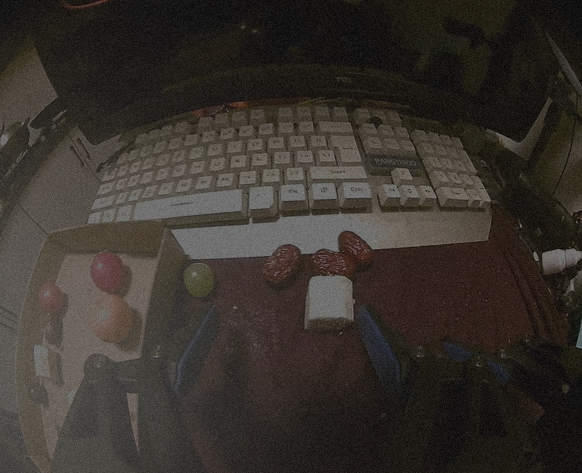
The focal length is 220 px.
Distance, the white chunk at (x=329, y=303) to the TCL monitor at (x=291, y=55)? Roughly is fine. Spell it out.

twenty-three centimetres

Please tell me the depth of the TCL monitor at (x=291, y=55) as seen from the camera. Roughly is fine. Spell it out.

seventeen centimetres

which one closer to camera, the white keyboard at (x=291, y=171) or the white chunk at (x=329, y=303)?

the white chunk

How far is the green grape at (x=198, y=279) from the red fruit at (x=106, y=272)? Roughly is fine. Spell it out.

eight centimetres

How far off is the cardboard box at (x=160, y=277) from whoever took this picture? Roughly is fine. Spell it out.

twelve centimetres

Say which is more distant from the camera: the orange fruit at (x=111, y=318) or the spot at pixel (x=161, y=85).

the spot at pixel (x=161, y=85)

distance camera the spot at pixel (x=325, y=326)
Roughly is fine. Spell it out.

twelve centimetres

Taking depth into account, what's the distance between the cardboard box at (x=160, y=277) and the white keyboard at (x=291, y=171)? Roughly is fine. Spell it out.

twelve centimetres

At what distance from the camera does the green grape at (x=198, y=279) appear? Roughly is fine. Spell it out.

fourteen centimetres

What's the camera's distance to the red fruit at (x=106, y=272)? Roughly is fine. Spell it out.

thirteen centimetres

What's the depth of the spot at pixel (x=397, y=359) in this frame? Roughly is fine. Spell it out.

seven centimetres

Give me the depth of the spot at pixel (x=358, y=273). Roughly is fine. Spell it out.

fifteen centimetres

